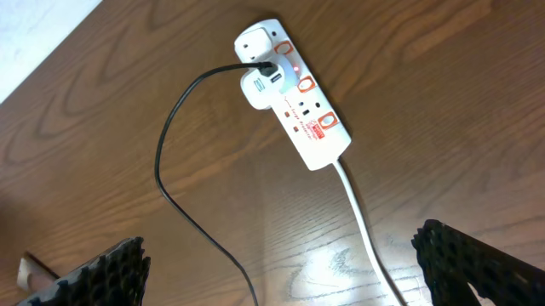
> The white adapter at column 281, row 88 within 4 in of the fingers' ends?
No.
